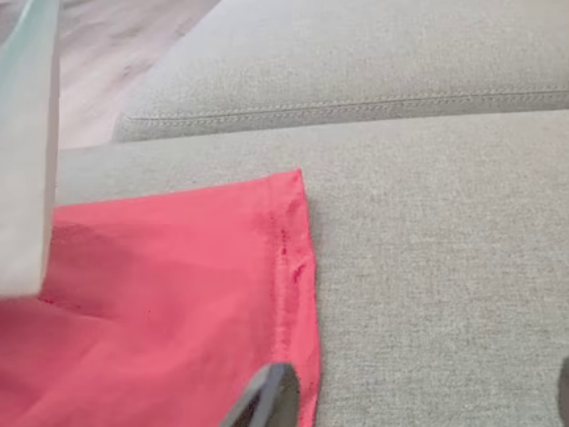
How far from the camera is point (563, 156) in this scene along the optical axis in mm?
342

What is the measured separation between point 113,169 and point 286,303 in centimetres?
20.0

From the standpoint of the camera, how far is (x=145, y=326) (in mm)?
241

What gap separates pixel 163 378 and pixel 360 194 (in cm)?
15.7

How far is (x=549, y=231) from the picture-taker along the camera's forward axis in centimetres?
27.2

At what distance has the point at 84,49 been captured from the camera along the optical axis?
246.9cm

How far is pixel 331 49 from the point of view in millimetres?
672

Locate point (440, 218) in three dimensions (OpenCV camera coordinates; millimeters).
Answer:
(71, 1, 296)

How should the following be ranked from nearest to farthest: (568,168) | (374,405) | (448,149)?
(374,405)
(568,168)
(448,149)

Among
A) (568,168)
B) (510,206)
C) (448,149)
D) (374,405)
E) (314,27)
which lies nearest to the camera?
(374,405)

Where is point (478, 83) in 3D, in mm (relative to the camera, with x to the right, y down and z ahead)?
(174, -117, 588)

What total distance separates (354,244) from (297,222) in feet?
0.087

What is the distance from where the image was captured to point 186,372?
20.6cm

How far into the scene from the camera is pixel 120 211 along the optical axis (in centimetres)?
32.6

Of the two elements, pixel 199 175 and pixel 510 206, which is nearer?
pixel 510 206

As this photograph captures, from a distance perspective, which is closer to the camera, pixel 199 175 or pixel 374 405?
pixel 374 405

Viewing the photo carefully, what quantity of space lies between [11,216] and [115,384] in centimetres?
7.0

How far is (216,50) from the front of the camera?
2.386 ft

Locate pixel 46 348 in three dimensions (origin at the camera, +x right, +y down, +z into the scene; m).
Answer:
(-0.079, 0.046, 0.232)

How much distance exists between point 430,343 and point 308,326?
0.045 metres

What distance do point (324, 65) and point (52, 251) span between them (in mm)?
406

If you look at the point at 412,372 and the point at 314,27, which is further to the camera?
the point at 314,27

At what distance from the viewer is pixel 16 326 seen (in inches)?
9.67
